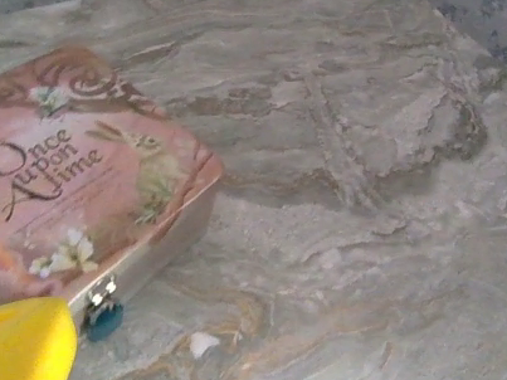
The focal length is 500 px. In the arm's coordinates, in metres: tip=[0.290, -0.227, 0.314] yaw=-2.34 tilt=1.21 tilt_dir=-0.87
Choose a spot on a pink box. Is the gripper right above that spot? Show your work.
Pink box: pixel (38, 178)
Where the gripper would land: below the picture
Gap right in the picture ~ -0.134 m
Gap up in the picture ~ 0.166 m
Picture right, in the arm's axes = (cos(yaw), sin(yaw)) = (cos(-2.34), sin(-2.34)) = (-0.696, -0.718)
Picture up, in the arm's axes = (-sin(yaw), cos(yaw)) = (0.718, -0.696)
Move = gap right * picture right + gap up * picture up = -0.134 * (-0.696, -0.718) + 0.166 * (0.718, -0.696) = (0.212, -0.019) m
Goal = tip + move = (0.290, -0.227) + (0.212, -0.019) = (0.502, -0.246) m
Distance to move = sqrt(0.212**2 + (-0.019)**2) = 0.213 m
Lined up (within 0.02 m)? 0.213 >= 0.02, so no
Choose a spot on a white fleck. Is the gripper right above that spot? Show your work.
White fleck: pixel (203, 344)
Where the gripper would land: below the picture
Gap right in the picture ~ -0.007 m
Gap up in the picture ~ 0.102 m
Picture right, in the arm's axes = (cos(yaw), sin(yaw)) = (cos(-2.34), sin(-2.34)) = (-0.696, -0.718)
Picture up, in the arm's axes = (-sin(yaw), cos(yaw)) = (0.718, -0.696)
Move = gap right * picture right + gap up * picture up = -0.007 * (-0.696, -0.718) + 0.102 * (0.718, -0.696) = (0.078, -0.066) m
Goal = tip + move = (0.290, -0.227) + (0.078, -0.066) = (0.368, -0.293) m
Distance to move = sqrt(0.078**2 + (-0.066)**2) = 0.102 m
Lined up (within 0.02 m)? 0.102 >= 0.02, so no
